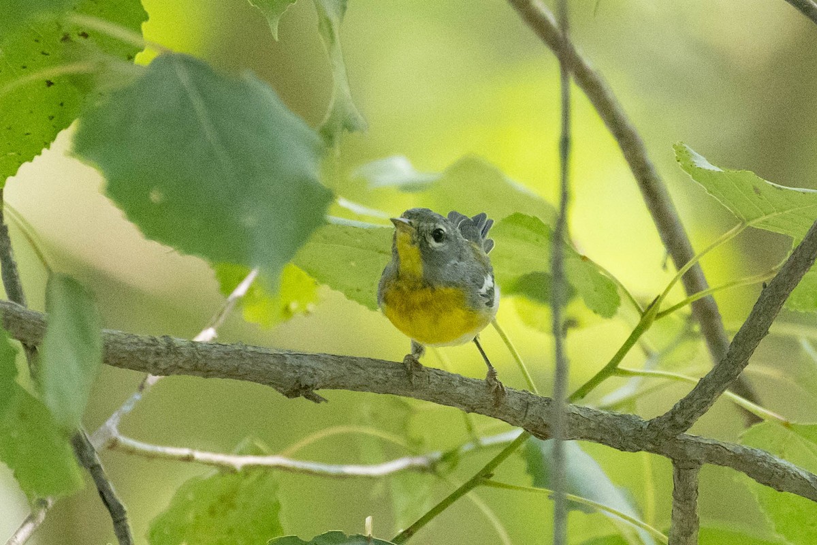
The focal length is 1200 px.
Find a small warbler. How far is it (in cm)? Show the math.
Pixel: (440, 283)
Opposite edges: (429, 210), (497, 398)
Span in the image = sqrt((497 - 429)^2 + (398 - 210)^2) = 200 px
Actual span ≈ 7.8 cm
Distance = focal length * actual span / span in the image = 1200 * 7.8 / 200 = 46.8 cm
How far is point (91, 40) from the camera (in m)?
0.313
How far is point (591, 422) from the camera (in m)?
0.382
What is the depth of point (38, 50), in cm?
30.7
